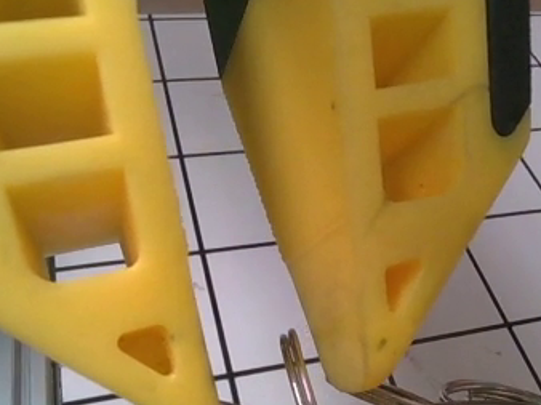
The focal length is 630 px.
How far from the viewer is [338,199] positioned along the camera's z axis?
7.4 cm

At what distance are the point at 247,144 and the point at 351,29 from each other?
4.2 cm

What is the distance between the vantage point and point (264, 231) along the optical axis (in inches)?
18.49

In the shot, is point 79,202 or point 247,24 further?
point 247,24

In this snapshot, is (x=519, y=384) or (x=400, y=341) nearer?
(x=400, y=341)

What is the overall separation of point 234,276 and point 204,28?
30.9cm

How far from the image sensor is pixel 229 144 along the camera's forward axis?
0.53 meters

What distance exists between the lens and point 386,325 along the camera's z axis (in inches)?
2.94

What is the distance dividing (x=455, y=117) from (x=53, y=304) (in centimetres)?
4.9

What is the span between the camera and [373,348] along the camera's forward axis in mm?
75

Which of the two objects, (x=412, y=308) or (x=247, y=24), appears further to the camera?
(x=247, y=24)

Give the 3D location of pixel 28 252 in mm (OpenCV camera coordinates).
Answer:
(-24, 5, 65)

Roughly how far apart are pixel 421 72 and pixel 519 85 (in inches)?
0.48

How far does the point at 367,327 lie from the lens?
0.243 feet

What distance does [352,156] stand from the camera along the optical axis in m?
0.07

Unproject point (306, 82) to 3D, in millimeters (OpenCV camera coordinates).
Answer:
(5, -15, 79)

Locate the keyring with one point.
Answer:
[309,392]

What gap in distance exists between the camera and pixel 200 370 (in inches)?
2.67
